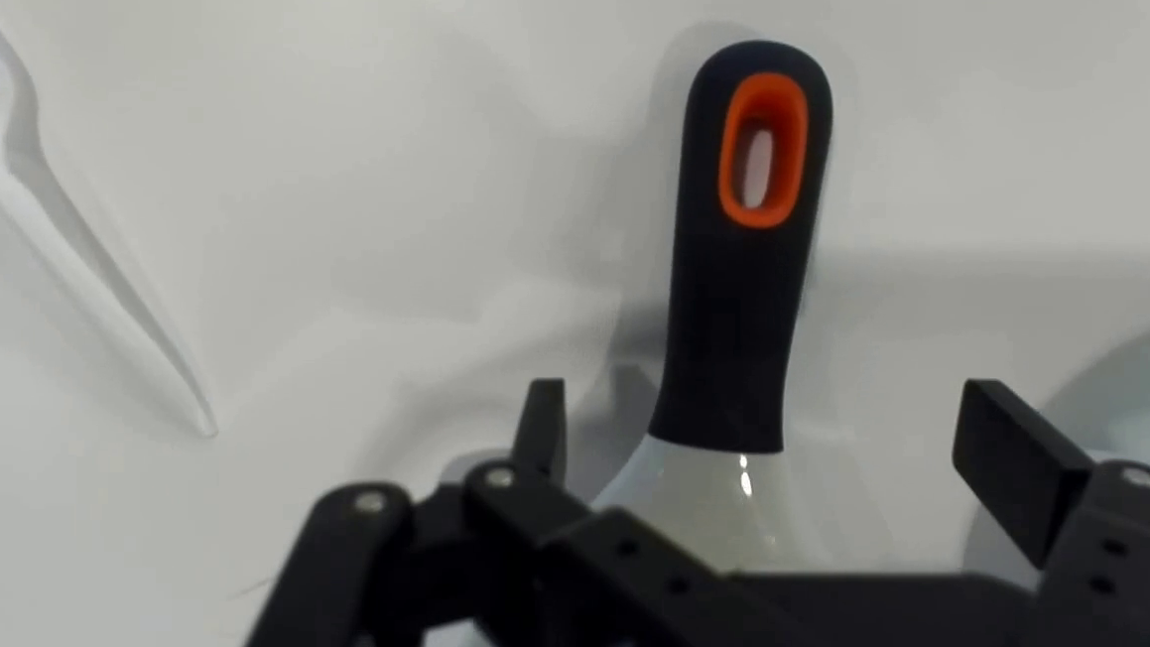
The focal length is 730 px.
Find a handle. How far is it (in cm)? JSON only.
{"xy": [759, 89], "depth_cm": 17.8}
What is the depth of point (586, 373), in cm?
21.7
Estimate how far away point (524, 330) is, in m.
0.212
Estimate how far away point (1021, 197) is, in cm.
21.2
